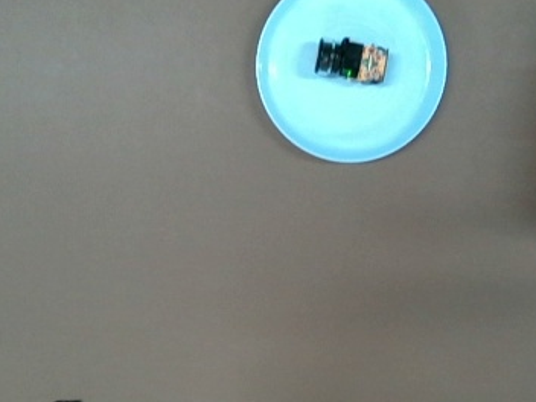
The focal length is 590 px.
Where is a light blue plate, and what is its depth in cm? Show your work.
Position in the image: (340, 119)
Edges: (256, 65), (446, 65)
Span in pixels = 446 - 256 = 190 px
Physical span ~ 18.7 cm
Depth = focal length * physical span / span in pixels = 590 * 18.7 / 190 = 58.1 cm
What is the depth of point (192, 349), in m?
0.638
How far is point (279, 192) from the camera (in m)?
0.612
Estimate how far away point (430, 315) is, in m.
0.632
